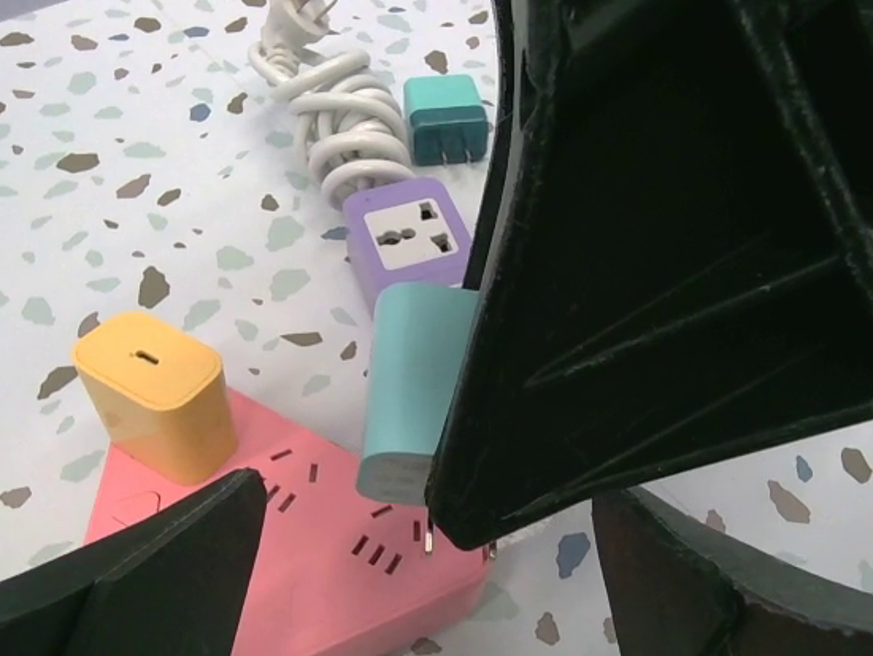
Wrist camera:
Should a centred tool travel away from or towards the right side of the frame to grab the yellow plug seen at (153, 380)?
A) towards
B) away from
B) away from
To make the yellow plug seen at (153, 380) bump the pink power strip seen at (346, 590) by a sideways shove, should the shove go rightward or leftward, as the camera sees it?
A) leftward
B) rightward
B) rightward
